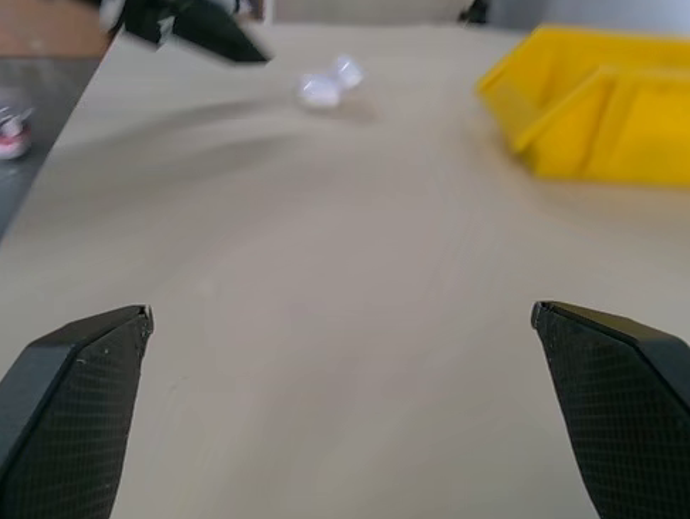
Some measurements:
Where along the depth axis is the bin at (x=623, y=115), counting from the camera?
36.4 cm.
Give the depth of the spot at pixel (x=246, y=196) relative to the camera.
33.4 cm.
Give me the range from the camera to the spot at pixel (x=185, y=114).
43.8 cm.
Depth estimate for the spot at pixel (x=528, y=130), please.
36.3 cm.
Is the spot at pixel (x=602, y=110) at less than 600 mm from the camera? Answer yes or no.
Yes.
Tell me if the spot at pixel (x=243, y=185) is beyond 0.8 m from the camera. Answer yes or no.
No.
